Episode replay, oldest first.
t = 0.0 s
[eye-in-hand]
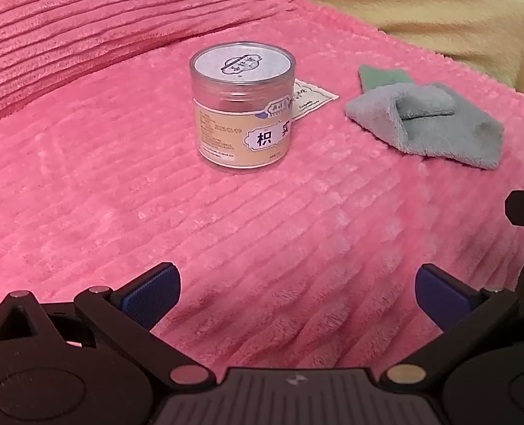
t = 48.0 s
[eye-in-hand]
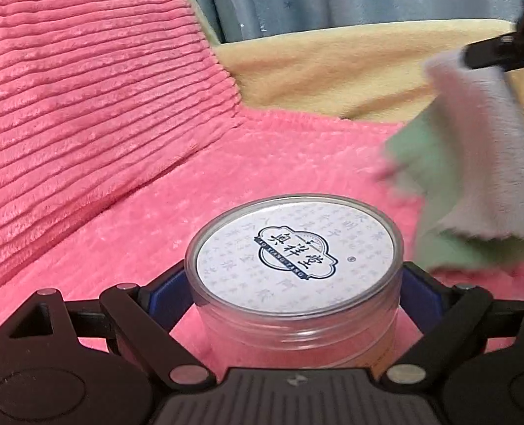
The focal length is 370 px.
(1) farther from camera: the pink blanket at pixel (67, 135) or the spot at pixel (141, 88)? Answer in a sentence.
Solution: Of the pink blanket at pixel (67, 135) and the spot at pixel (141, 88), the more remote from the camera is the spot at pixel (141, 88).
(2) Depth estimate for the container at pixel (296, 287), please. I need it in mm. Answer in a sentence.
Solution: From the lens, the container at pixel (296, 287) is about 116 mm away.
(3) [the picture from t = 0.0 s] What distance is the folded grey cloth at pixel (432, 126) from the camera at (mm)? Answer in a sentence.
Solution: Seen from the camera, the folded grey cloth at pixel (432, 126) lies at a depth of 324 mm.
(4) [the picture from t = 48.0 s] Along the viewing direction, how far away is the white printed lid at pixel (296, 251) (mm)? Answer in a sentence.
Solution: The white printed lid at pixel (296, 251) lies at roughly 131 mm from the camera.
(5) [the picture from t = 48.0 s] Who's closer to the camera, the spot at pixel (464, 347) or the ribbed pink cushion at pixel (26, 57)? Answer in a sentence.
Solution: Of the spot at pixel (464, 347) and the ribbed pink cushion at pixel (26, 57), the lower depth value goes to the spot at pixel (464, 347).
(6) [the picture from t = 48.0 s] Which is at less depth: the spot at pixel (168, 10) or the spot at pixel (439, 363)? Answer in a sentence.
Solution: Comparing the spot at pixel (168, 10) and the spot at pixel (439, 363), the smaller distance from the camera belongs to the spot at pixel (439, 363).
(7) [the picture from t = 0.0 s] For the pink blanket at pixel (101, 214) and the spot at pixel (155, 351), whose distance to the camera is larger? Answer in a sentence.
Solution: Between the pink blanket at pixel (101, 214) and the spot at pixel (155, 351), the object deeper in the scene is the pink blanket at pixel (101, 214).
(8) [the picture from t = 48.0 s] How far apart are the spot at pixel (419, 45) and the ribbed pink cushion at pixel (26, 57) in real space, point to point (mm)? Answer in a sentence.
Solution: Measured point to point, the spot at pixel (419, 45) and the ribbed pink cushion at pixel (26, 57) are 535 mm apart.
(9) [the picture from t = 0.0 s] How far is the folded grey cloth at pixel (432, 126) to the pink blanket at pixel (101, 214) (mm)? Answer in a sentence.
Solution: The actual distance between the folded grey cloth at pixel (432, 126) and the pink blanket at pixel (101, 214) is close to 309 mm.
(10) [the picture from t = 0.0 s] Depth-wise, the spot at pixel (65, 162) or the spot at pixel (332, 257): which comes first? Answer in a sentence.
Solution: Comparing the spot at pixel (65, 162) with the spot at pixel (332, 257), the nearer to the camera is the spot at pixel (332, 257).
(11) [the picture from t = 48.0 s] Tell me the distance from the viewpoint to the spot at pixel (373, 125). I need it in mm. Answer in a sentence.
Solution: The camera is separated from the spot at pixel (373, 125) by 550 mm.
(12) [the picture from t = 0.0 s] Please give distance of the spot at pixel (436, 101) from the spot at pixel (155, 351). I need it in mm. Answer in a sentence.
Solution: The Euclidean distance from the spot at pixel (436, 101) to the spot at pixel (155, 351) measures 354 mm.
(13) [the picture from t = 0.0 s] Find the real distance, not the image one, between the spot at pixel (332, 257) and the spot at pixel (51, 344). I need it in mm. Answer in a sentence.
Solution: The spot at pixel (332, 257) and the spot at pixel (51, 344) sit about 206 mm from each other.
